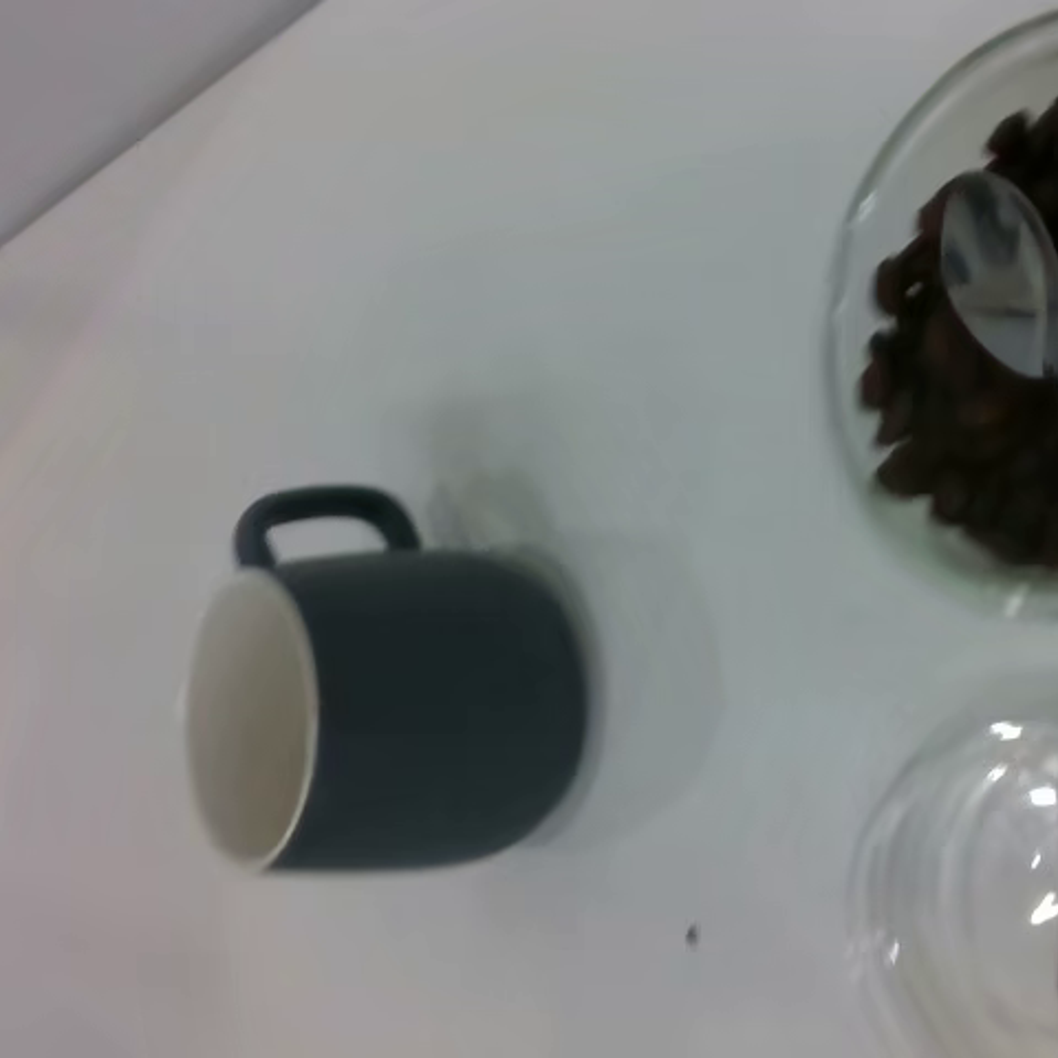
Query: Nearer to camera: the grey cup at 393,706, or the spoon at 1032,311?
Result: The spoon is closest.
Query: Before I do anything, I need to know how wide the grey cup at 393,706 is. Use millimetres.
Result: 112 millimetres
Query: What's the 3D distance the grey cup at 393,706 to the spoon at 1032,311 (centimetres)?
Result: It comes to 19.9 centimetres.
